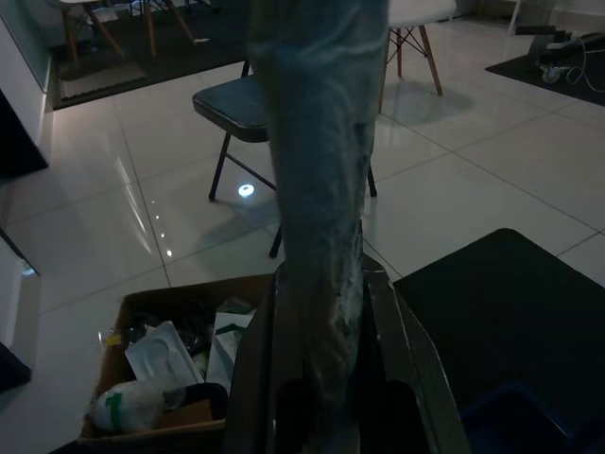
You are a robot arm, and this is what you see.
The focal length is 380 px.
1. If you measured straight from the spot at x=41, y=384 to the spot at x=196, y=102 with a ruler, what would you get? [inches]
Around 28.4 inches, point to point.
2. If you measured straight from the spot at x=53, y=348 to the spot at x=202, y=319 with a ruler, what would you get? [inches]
Around 16.6 inches, point to point.
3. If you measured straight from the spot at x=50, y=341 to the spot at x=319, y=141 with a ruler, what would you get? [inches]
Around 40.0 inches, point to point.
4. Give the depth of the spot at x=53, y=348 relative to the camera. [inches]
That's 33.3 inches.
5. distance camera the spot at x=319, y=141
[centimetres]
5.7 centimetres or so.
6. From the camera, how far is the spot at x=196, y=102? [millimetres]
950 millimetres, roughly.
